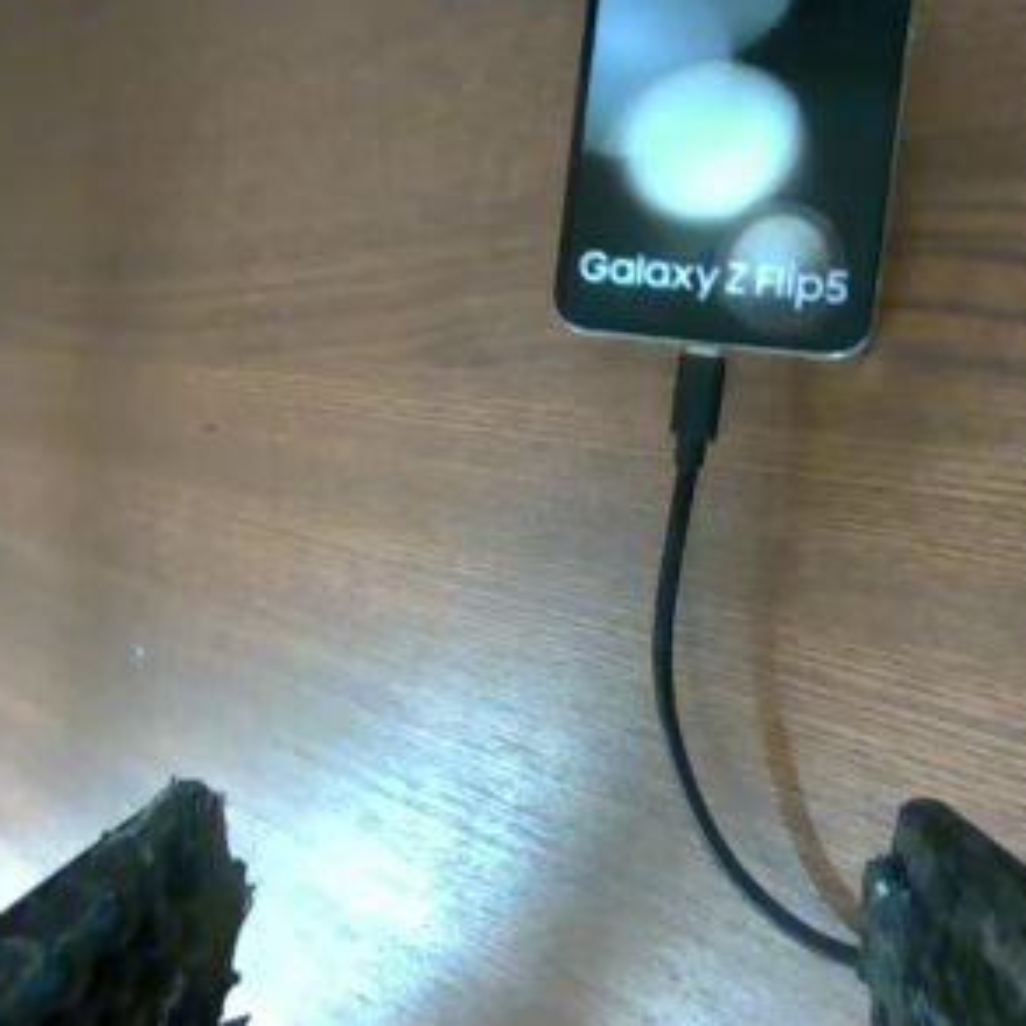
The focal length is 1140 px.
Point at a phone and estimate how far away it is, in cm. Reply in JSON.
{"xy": [751, 19], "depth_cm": 24.6}
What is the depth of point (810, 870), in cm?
24.7
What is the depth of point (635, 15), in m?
0.252
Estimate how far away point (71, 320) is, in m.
0.520
